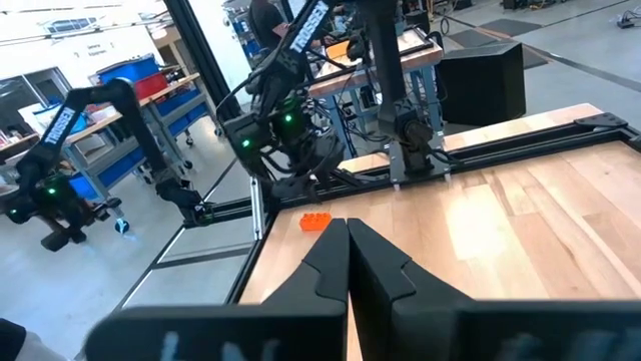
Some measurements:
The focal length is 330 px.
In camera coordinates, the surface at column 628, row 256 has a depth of 0.405 meters.
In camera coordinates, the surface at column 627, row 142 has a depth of 0.577 meters.
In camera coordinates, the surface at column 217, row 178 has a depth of 3.501 meters.
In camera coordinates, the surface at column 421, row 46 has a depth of 1.849 meters.
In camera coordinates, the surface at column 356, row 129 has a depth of 2.607 meters.
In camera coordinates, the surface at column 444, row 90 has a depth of 2.620 meters.
